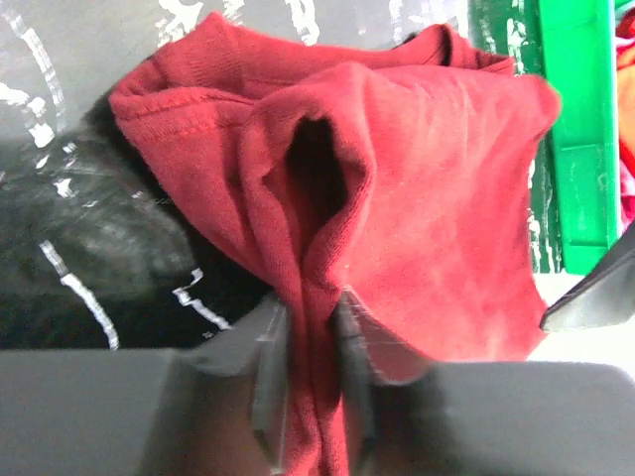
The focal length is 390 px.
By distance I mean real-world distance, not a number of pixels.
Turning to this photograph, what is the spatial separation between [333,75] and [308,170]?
3.3 centimetres

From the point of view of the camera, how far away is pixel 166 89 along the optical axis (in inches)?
4.51

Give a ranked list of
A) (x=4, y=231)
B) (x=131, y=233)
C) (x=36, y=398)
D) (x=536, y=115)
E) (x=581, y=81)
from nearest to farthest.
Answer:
(x=36, y=398) → (x=4, y=231) → (x=131, y=233) → (x=536, y=115) → (x=581, y=81)

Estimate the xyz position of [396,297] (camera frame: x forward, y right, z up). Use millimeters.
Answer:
(178, 36, -25)

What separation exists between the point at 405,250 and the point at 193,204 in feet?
0.341

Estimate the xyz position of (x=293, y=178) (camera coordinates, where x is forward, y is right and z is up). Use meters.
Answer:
(0.115, -0.008, 0.019)

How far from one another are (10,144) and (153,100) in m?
0.035

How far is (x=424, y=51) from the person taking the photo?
8.37 inches

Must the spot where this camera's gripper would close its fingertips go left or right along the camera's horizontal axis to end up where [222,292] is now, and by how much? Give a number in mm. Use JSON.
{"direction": "left", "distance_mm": 32}

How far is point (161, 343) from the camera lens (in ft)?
0.394

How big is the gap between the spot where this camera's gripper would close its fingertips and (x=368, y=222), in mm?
36

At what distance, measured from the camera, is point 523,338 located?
261 mm

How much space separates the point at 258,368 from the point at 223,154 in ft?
0.215

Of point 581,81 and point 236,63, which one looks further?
point 581,81

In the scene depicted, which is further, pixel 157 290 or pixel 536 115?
pixel 536 115

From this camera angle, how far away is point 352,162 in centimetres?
11.4

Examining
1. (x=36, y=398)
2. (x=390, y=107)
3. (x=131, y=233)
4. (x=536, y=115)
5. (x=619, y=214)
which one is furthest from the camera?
(x=619, y=214)

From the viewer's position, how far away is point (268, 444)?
3.09 inches

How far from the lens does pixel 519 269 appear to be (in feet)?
0.853

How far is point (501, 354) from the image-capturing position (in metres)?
0.249

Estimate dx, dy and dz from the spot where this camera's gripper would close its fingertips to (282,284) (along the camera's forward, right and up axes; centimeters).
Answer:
(-3.7, -0.9, 0.7)

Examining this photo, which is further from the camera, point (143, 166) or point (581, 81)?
point (581, 81)

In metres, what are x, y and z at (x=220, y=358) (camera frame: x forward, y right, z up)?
(0.077, -0.020, -0.023)

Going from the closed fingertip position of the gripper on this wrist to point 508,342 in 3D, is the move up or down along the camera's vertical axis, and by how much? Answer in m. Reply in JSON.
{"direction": "down", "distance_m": 0.047}

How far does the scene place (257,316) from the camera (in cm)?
10.6

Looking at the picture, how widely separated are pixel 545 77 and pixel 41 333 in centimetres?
49.7

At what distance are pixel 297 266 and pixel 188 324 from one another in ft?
0.143
